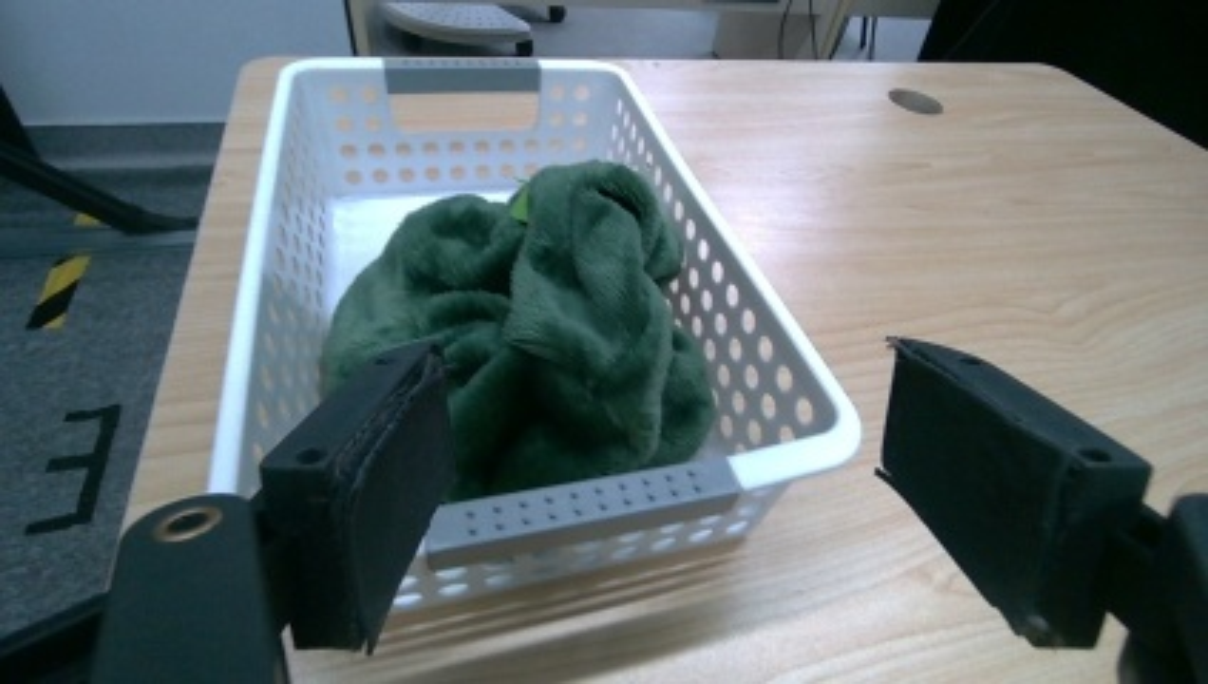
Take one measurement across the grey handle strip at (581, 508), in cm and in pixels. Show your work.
Actual size ~ 1.4 cm
Edges: (577, 487), (587, 540)
Size in pixels = sqrt((587 - 577)**2 + (540 - 487)**2) = 54 px
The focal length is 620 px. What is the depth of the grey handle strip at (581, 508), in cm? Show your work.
Distance from the camera = focal length * actual size / size in pixels = 620 * 1.4 / 54 = 16.1 cm
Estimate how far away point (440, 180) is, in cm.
35.0
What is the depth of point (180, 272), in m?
1.092
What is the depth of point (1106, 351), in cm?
33.7
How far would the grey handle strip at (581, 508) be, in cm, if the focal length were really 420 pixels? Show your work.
Distance from the camera = focal length * actual size / size in pixels = 420 * 1.4 / 54 = 10.9 cm
